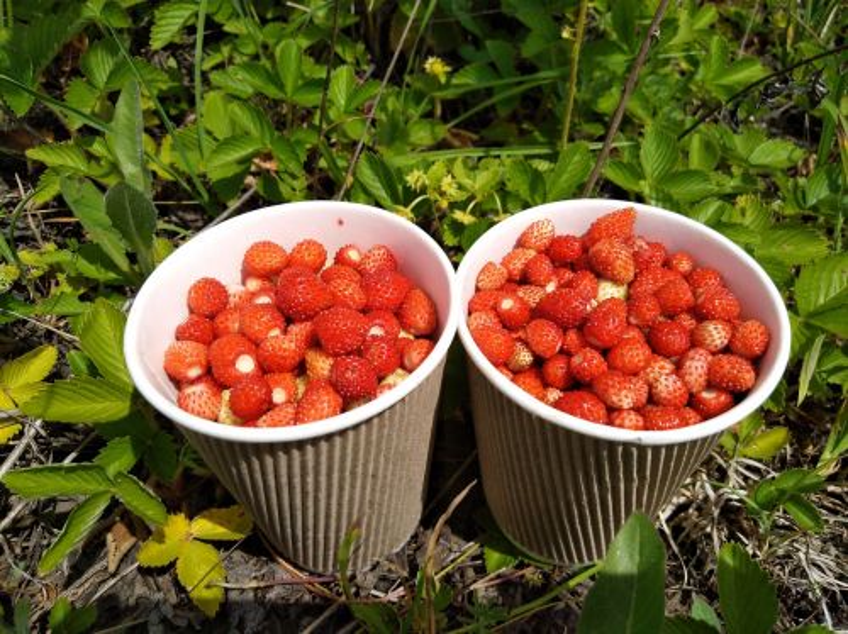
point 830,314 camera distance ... 361 millimeters
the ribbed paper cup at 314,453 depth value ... 311 millimeters
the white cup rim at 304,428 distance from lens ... 300 millimeters
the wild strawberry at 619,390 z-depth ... 321 millimeters
